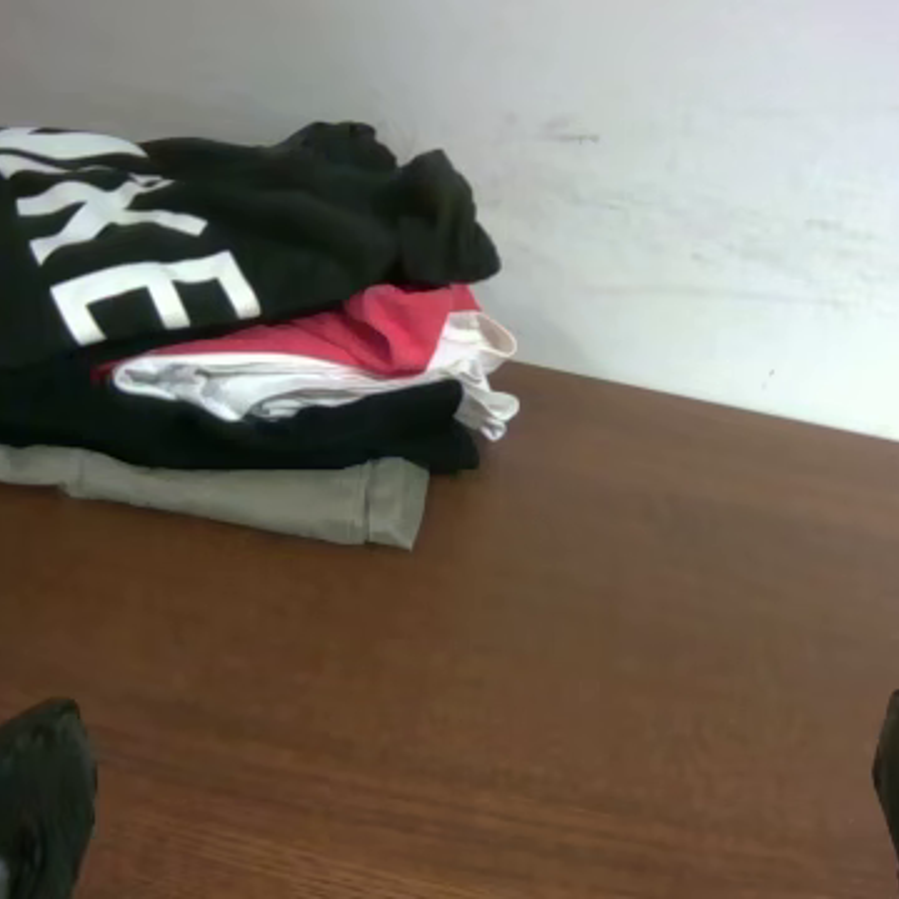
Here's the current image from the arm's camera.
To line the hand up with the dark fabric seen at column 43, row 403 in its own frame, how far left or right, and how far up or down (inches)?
Shift 8.4 inches left and 3.0 inches down.

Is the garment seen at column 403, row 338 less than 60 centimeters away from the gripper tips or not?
yes

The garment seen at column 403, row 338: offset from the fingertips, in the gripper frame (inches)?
Go 1.8 inches left, 2.3 inches down and 12.8 inches forward.

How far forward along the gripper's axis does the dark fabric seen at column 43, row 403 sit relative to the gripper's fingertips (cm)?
28.3 centimeters forward.

